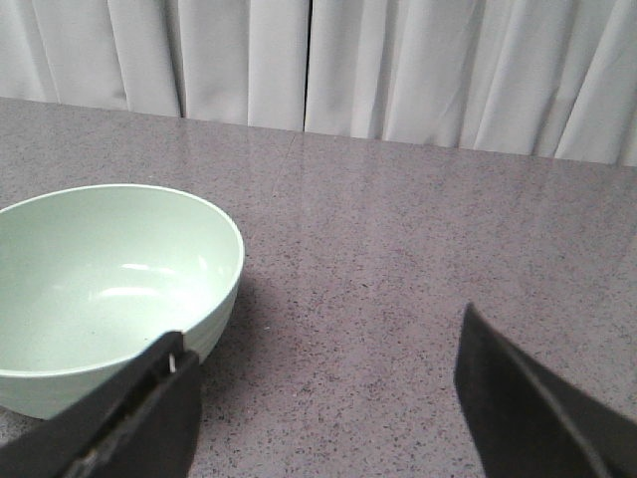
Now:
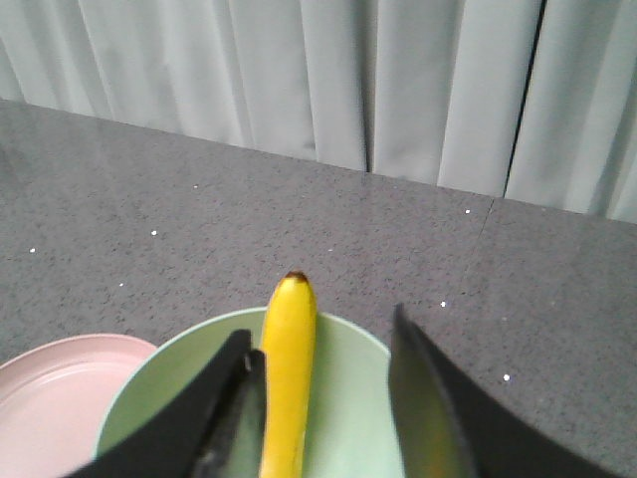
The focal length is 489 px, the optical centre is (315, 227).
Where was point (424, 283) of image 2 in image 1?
[241, 192]
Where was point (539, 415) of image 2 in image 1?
[337, 263]
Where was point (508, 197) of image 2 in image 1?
[307, 131]
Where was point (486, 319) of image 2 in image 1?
[294, 210]
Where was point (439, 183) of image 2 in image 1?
[249, 123]
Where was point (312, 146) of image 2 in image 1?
[122, 96]
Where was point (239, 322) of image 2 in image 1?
[59, 200]
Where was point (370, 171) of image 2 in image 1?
[185, 117]
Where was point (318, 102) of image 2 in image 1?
[123, 46]
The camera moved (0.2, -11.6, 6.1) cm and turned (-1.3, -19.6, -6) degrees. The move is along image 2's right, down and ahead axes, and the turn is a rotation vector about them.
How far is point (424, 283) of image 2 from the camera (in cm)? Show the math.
Match in image 1: (241, 192)
Lens distortion: small
With the camera's turn undone = (241, 192) rotated by (1.3, 19.6, 6) degrees = (414, 182)
Parallax in y = 182 - 283 = -101 px
Pixels from centre = 182 - 227 = -45 px
Depth = (focal length * move down - pixels from centre * move ahead) / parallax = (489 * (-11.6) - (-45) * 6.1) / (-101) = (-5672.4 - (-274.5)) / (-101) = -5397.9 / (-101) = 53.4 cm
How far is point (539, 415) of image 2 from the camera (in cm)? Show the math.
Match in image 1: (337, 263)
Lens distortion: small
With the camera's turn undone = (337, 263) rotated by (1.3, 19.6, 6) degrees = (510, 266)
Parallax in y = 266 - 415 = -149 px
Pixels from centre = 266 - 227 = 39 px
Depth = (focal length * move down - pixels from centre * move ahead) / parallax = (489 * (-11.6) - 39 * 6.1) / (-149) = (-5672.4 - 237.9) / (-149) = -5910.3 / (-149) = 39.7 cm
